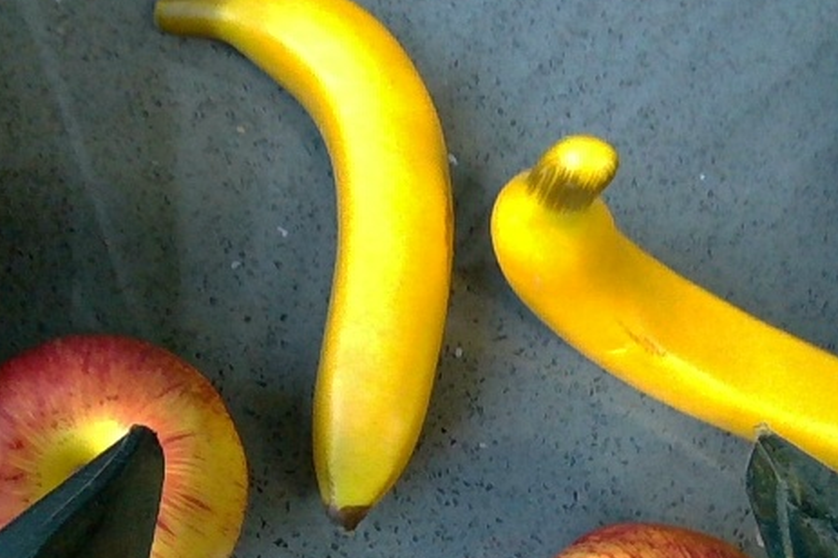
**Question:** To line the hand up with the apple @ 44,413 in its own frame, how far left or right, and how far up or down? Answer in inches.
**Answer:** You'd move 3.3 inches to the left and 1.2 inches down.

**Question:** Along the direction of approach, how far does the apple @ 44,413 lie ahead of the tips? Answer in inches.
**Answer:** 1.9 inches forward.

